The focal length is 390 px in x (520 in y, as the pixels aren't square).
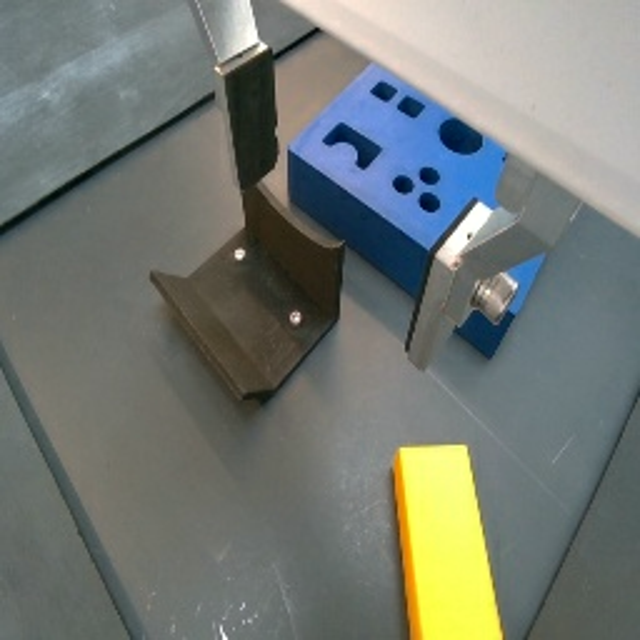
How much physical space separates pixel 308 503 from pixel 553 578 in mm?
167

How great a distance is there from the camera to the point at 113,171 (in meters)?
0.426

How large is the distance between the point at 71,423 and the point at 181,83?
31.5 cm

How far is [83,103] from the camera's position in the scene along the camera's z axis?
41.2 centimetres

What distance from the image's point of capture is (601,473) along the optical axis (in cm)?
28.7

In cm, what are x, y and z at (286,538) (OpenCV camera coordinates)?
(-1.8, 11.3, 26.7)

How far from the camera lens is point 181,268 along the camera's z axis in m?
0.368

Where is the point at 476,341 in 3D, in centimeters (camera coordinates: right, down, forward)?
(13.8, 1.4, 32.8)

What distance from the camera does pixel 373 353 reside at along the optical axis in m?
0.330

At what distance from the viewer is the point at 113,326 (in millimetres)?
340

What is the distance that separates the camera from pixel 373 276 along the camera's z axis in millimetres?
365

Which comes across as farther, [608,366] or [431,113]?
[431,113]

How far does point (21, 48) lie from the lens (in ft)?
1.270

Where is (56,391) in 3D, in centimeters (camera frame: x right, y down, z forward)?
(-20.7, 4.3, 31.3)

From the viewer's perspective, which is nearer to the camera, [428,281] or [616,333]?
[428,281]

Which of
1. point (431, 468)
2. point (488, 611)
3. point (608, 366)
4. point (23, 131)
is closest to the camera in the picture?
point (488, 611)

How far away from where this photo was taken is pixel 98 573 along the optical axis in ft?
0.842

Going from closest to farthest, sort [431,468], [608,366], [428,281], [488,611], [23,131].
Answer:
[428,281]
[488,611]
[431,468]
[608,366]
[23,131]

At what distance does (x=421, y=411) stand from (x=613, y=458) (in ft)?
0.455

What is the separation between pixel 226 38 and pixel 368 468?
229 millimetres

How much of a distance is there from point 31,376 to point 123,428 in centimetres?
9.2

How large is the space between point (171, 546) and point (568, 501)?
0.924ft
